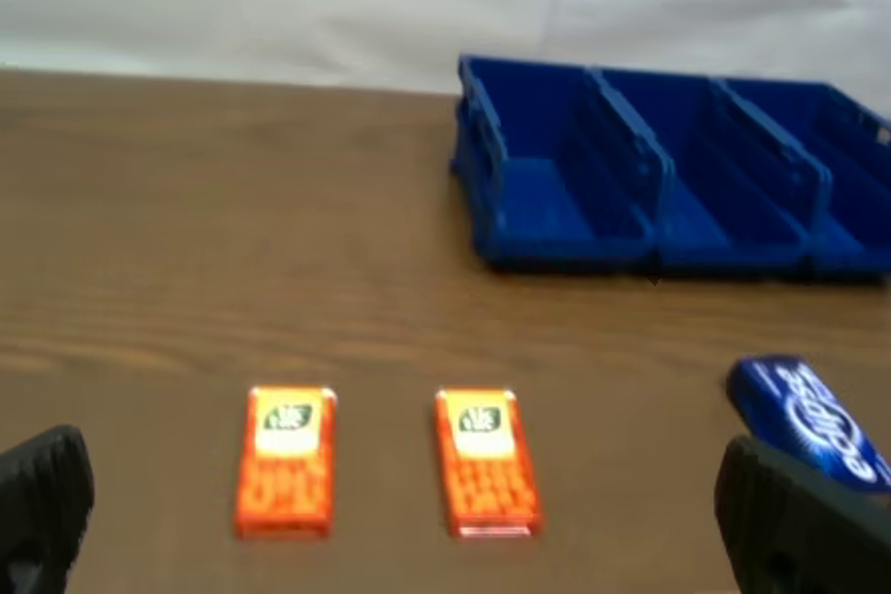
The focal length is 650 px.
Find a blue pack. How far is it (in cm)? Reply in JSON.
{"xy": [795, 413], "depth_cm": 29.8}
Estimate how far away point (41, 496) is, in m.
0.089
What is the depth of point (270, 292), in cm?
36.7
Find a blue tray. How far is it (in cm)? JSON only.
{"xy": [656, 172], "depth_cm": 37.4}
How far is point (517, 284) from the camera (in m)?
0.395
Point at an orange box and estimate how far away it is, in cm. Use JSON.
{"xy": [491, 492], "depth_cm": 26.5}
